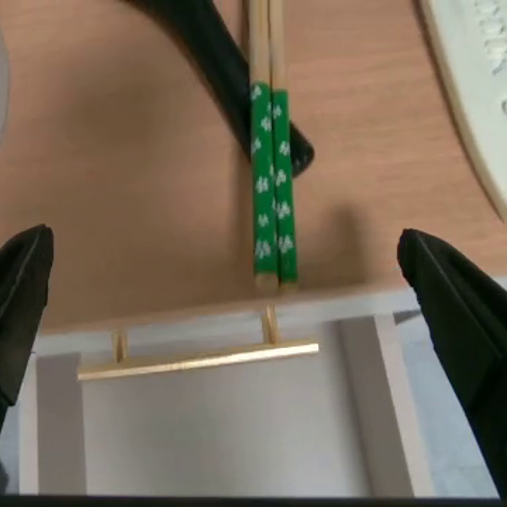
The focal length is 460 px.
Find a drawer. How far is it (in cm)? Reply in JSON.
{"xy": [296, 427], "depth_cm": 54.0}
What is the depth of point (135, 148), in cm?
19.3
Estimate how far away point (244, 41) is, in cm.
20.4
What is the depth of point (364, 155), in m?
0.187
